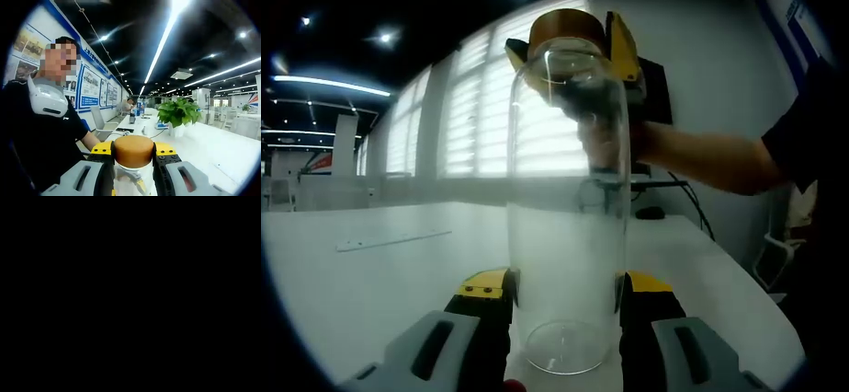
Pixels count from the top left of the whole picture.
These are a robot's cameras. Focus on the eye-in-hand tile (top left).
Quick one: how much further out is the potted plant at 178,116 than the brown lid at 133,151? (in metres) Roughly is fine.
0.5 metres
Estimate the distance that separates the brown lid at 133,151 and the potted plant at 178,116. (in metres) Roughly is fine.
0.6 metres
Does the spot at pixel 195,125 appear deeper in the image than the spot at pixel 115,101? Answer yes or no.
no
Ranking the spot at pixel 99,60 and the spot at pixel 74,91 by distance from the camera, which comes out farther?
the spot at pixel 99,60
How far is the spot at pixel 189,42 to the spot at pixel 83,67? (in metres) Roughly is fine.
3.1 metres
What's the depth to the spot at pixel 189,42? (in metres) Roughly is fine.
1.7 metres
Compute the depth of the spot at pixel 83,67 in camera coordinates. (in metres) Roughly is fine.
1.8 metres
